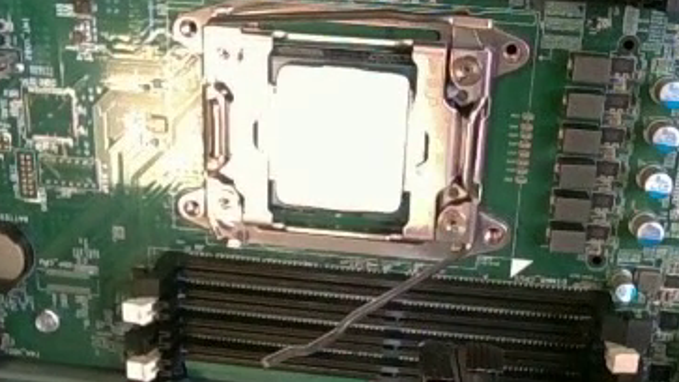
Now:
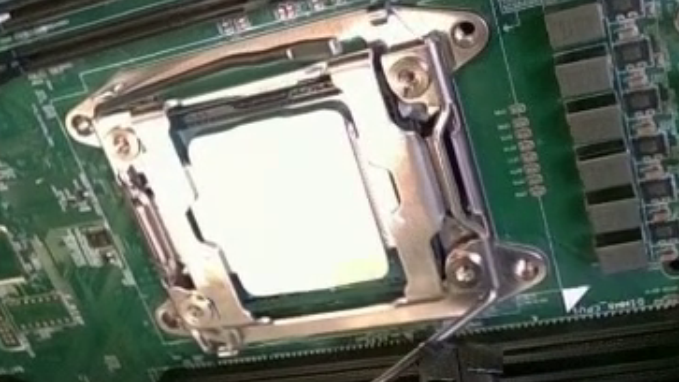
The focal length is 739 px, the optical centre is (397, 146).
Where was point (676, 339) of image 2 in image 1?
[583, 314]
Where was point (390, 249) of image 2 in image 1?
[404, 192]
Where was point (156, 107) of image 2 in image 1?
[264, 33]
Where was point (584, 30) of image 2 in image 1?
[596, 75]
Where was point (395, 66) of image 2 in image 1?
[459, 59]
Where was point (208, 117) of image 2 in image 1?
[300, 53]
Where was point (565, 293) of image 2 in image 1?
[514, 262]
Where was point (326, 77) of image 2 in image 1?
[406, 52]
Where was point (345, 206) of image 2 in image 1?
[383, 150]
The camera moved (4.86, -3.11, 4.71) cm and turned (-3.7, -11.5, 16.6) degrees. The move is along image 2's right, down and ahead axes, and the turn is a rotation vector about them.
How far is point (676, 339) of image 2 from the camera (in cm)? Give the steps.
Same point in image 1: (583, 314)
Lens distortion: small
Without the rotation = (583, 314) rotated by (3.7, 11.5, -16.6) degrees = (784, 190)
Shift in y = 190 - 339 = -149 px
Pixels from centre = 190 - 146 = 44 px
Depth = (focal length * move down - pixels from centre * move ahead) / shift = (739 * (-3.11) - 44 * 4.71) / (-149) = (-2298.29 - 207.24) / (-149) = -2505.53 / (-149) = 16.8 cm
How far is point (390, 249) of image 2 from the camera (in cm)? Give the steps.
Same point in image 1: (404, 192)
Lens distortion: small
Without the rotation = (404, 192) rotated by (3.7, 11.5, -16.6) degrees = (559, 120)
Shift in x = 559 - 390 = 169 px
Pixels from centre = 559 - 397 = 162 px
Depth = (focal length * move right - pixels from centre * move ahead) / shift = (739 * 4.86 - 162 * 4.71) / 169 = (3591.54 - 763.02) / 169 = 2828.52 / 169 = 16.7 cm
